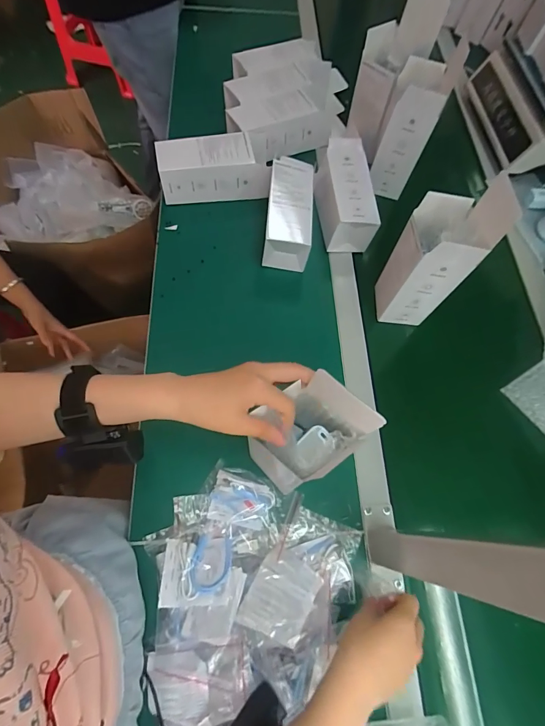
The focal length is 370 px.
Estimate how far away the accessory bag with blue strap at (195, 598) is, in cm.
42.3
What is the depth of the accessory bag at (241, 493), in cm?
48.1
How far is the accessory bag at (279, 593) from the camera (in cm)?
42.1
